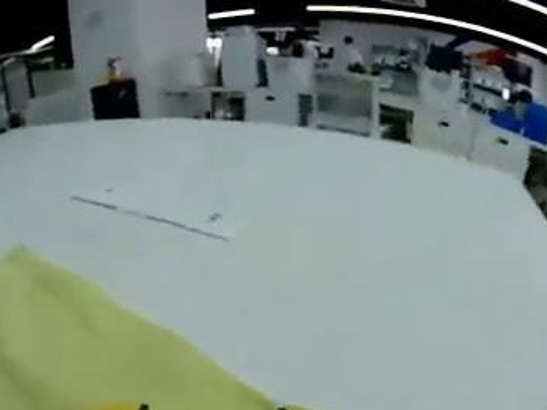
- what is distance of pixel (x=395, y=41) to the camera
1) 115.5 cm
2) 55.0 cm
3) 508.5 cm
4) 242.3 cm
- 3)
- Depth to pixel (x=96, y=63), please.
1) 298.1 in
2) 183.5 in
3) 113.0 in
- 3)
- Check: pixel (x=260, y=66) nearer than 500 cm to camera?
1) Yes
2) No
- 1)
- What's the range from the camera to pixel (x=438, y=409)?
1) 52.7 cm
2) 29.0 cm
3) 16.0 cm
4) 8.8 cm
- 3)
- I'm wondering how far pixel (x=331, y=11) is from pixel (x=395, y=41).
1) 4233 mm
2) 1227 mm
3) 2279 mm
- 2)
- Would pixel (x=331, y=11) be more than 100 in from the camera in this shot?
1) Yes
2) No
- 1)
